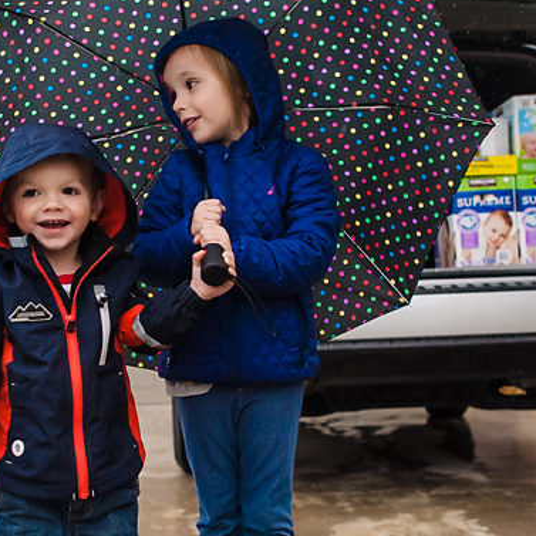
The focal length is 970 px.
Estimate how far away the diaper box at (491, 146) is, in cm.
385.6
